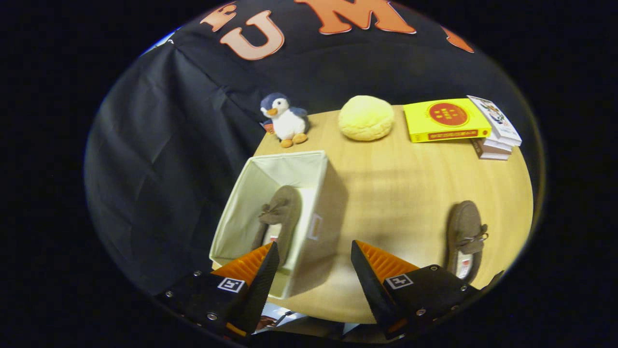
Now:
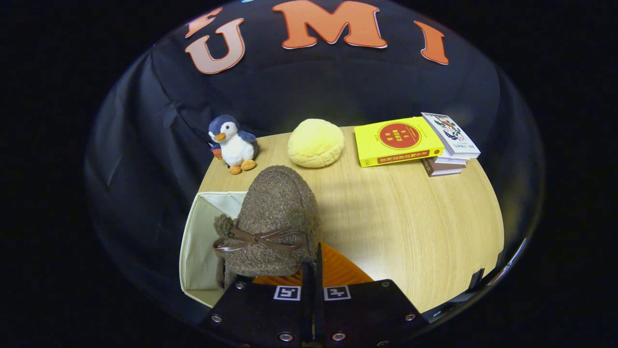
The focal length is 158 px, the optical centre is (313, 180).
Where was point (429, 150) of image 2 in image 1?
[478, 129]
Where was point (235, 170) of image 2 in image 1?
[287, 144]
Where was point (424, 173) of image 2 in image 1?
[473, 154]
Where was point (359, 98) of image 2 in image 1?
[405, 77]
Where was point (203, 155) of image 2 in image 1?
[254, 135]
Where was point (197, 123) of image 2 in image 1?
[248, 104]
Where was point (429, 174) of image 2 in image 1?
[479, 156]
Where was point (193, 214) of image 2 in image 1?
[242, 179]
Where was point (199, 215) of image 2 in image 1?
[248, 180]
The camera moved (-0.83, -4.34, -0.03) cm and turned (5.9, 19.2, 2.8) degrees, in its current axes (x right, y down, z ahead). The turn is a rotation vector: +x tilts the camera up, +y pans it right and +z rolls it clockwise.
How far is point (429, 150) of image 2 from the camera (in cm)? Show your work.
Match in image 1: (478, 129)
Lens distortion: too large to triangulate
Estimated depth ≈ 35.2 cm
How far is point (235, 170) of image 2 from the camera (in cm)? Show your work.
Match in image 1: (287, 144)
Lens distortion: too large to triangulate
Estimated depth ≈ 50.6 cm
